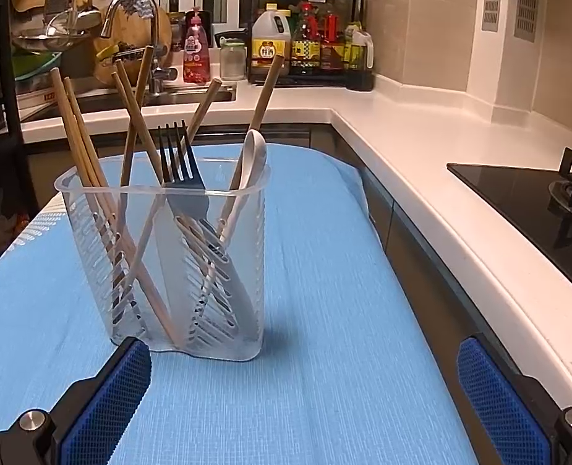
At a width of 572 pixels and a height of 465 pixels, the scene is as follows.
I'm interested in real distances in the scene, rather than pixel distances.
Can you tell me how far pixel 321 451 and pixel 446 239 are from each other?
0.253 m

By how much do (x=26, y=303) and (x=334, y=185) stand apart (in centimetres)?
46.5

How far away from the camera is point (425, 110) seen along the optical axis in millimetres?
915

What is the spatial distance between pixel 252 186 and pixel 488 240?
0.267 m

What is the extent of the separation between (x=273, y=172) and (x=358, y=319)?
1.116 ft

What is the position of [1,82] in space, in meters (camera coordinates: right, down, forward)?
(-0.693, -0.362, 0.673)

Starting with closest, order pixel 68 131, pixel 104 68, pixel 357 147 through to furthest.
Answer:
pixel 68 131, pixel 357 147, pixel 104 68

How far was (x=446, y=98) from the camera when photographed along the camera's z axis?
3.165 feet

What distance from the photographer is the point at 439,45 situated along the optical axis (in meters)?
0.896

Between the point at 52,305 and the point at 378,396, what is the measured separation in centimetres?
32.4

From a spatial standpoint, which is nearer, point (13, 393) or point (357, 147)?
point (13, 393)

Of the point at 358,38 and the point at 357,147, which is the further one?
the point at 358,38

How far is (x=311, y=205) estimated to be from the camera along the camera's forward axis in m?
0.530

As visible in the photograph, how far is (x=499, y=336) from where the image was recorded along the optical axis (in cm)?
28.1

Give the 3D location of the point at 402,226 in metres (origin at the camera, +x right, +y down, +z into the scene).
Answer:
(0.170, -0.010, 0.539)

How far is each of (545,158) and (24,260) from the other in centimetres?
91.8

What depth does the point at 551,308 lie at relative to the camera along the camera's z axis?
26.2 centimetres

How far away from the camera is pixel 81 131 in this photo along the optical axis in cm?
24.7

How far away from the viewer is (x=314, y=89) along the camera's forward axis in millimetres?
1116

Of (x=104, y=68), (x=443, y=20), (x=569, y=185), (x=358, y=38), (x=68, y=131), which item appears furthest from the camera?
(x=104, y=68)

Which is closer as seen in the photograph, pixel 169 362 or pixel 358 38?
pixel 169 362

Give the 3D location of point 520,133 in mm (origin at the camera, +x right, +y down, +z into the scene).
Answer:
(599, -257, 815)

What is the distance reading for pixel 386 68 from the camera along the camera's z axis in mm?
1036
